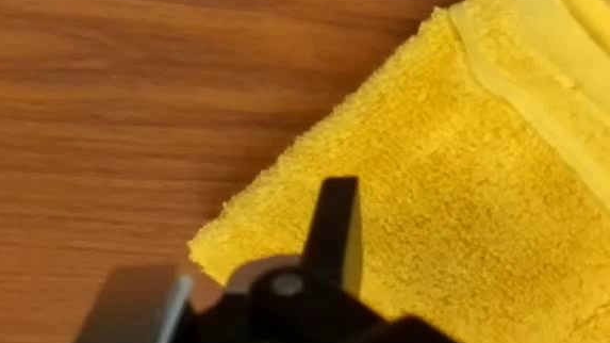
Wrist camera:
pixel (538, 311) z-depth - 0.27 metres
measured distance pixel (218, 290) to pixel (385, 247) - 0.08 metres
range offset pixel (261, 96) behind pixel (356, 191) - 0.14 metres
depth of pixel (218, 290) - 0.31 metres
range pixel (157, 9) to pixel (538, 311) - 0.17 metres
camera range to pixel (385, 247) - 0.27 metres
